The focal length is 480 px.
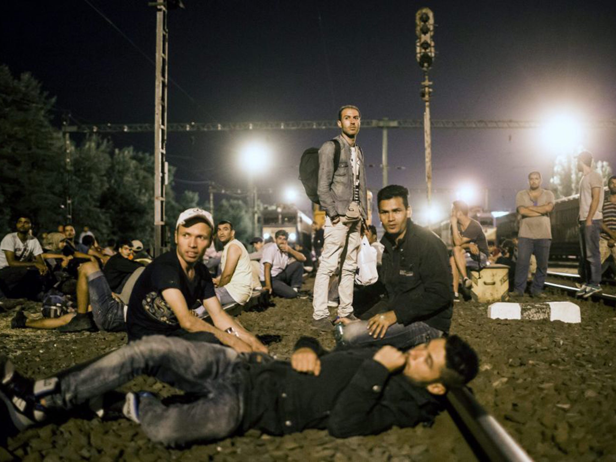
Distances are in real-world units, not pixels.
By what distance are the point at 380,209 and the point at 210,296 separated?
5.66ft

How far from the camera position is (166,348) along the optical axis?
10.3 feet

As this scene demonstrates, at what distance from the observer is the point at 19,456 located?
113 inches

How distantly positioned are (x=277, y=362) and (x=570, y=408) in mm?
2149

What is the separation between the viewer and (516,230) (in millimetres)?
24781

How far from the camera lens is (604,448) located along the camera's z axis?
9.24ft

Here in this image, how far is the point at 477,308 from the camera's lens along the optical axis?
28.6 ft

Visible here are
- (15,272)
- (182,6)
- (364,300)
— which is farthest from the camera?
(182,6)

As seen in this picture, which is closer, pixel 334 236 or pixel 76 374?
pixel 76 374

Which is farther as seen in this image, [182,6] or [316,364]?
[182,6]

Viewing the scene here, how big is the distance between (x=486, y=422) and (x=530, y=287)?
29.9 feet

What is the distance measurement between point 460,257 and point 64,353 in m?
7.33

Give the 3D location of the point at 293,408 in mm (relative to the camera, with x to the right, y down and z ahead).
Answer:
(-93, 1106, 2975)

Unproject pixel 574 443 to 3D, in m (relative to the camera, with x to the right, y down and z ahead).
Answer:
(1.62, 1.29, 2.89)

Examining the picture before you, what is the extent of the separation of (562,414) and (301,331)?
3.85 metres

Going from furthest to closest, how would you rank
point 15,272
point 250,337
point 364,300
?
1. point 15,272
2. point 364,300
3. point 250,337

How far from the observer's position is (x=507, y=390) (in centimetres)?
384

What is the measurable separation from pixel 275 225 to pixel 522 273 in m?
31.6

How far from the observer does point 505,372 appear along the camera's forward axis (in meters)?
4.32

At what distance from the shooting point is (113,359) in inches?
120

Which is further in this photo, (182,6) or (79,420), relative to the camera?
(182,6)

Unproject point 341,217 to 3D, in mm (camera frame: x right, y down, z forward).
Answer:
(445, -172, 6277)

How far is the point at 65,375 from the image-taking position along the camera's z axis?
9.93ft
